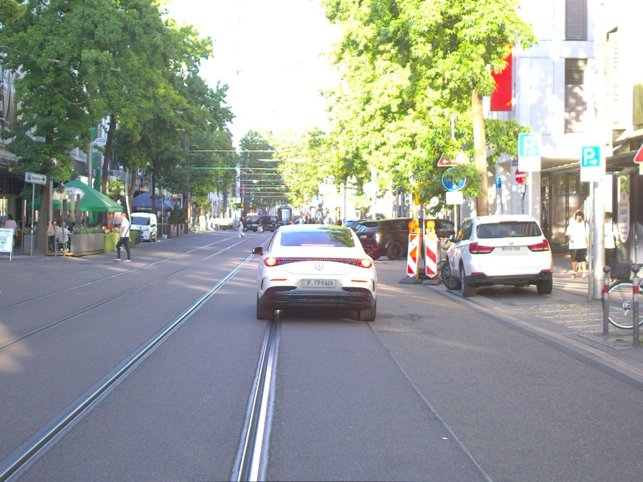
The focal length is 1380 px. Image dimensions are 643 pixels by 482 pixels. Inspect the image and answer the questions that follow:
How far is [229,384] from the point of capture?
41.8 feet

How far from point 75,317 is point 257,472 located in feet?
42.4

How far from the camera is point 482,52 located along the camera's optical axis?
113ft

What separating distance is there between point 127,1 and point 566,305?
3029 centimetres

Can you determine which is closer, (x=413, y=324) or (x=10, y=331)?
(x=10, y=331)

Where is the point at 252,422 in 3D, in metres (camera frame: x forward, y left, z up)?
(10.39, 0.52, -1.36)

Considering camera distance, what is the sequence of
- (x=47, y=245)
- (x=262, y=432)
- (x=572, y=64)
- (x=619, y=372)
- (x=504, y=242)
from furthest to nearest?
(x=47, y=245)
(x=572, y=64)
(x=504, y=242)
(x=619, y=372)
(x=262, y=432)

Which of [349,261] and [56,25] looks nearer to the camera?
[349,261]

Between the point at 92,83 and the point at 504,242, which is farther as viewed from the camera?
the point at 92,83

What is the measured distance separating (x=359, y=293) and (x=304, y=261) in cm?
92

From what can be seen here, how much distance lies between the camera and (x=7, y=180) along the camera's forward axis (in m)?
65.1

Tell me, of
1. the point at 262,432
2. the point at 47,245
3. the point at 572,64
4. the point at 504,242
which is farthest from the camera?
the point at 47,245

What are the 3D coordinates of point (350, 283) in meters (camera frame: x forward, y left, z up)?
(19.64, -0.41, -0.61)

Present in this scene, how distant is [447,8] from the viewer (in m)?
34.4

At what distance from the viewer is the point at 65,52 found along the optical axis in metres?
53.1

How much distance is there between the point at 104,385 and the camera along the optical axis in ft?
41.4

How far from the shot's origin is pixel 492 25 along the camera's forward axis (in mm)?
34196

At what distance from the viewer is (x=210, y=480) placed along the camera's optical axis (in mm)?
8016

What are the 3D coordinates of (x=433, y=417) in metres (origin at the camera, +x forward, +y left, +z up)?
(10.87, -0.88, -1.38)

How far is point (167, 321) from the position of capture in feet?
65.9

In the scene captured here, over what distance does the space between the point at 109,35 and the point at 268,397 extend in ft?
132

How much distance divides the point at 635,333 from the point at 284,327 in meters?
4.89

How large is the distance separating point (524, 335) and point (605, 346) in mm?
1873
